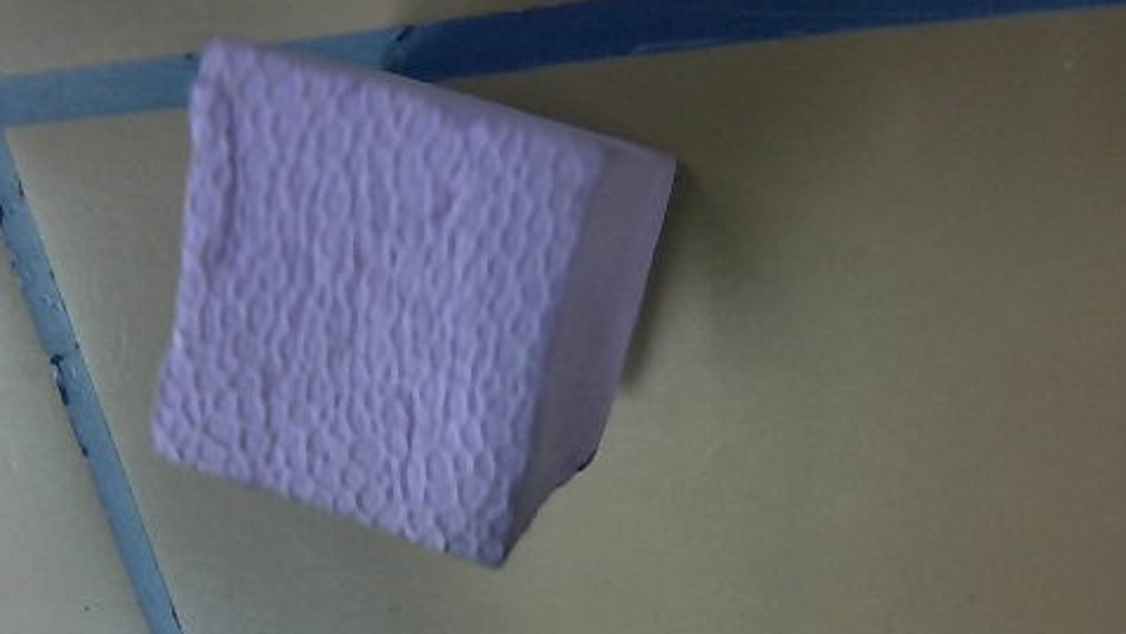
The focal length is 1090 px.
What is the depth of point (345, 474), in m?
0.167
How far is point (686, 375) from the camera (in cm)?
21.2
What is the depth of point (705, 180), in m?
0.194
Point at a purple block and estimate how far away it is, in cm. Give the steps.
Pixel: (418, 258)
Opposite edges: (327, 508), (446, 91)
Size in pixels = sqrt((446 - 327)**2 + (508 - 91)**2) = 434 px
Real size ~ 6.6 cm
Distance from the camera = focal length * real size / size in pixels = 1090 * 6.6 / 434 = 16.6 cm
